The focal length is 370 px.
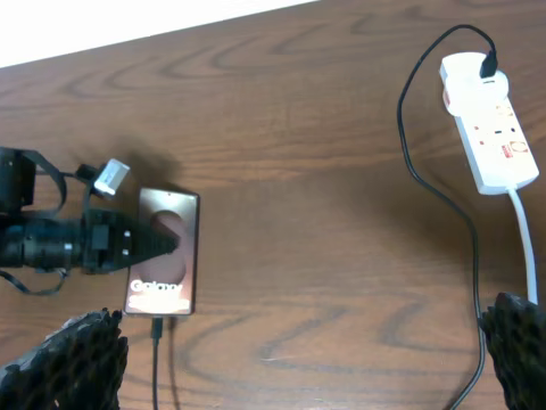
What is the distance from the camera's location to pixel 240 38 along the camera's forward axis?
25.49 inches

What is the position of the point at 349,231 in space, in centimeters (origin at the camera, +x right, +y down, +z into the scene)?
(9.4, 3.3, 44.8)

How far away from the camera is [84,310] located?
491mm

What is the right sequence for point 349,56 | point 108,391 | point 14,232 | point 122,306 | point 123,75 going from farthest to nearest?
point 123,75 → point 349,56 → point 122,306 → point 14,232 → point 108,391

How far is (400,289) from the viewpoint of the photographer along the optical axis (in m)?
0.40

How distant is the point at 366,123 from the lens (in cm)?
50.9

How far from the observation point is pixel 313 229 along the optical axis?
461 millimetres

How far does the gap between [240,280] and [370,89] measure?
1.076 ft

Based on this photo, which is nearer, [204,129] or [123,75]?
[204,129]

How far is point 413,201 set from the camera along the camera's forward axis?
1.456ft

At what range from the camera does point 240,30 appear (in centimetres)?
65.6

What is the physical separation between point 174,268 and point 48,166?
0.18 meters

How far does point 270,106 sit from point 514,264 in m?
0.39

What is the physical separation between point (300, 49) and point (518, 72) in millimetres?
321

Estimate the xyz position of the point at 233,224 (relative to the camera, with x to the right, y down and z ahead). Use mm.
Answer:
(-51, 26, 491)

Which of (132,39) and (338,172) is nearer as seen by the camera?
(338,172)

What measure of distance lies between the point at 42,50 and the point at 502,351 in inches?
35.28

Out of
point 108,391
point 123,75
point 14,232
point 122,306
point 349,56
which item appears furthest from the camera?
point 123,75

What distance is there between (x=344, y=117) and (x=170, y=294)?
1.088ft

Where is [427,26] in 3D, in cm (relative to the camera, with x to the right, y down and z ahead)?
(24.1, -27.8, 55.8)

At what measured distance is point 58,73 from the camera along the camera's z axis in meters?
0.72

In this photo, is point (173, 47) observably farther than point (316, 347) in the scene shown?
Yes

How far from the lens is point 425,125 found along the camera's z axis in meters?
0.48
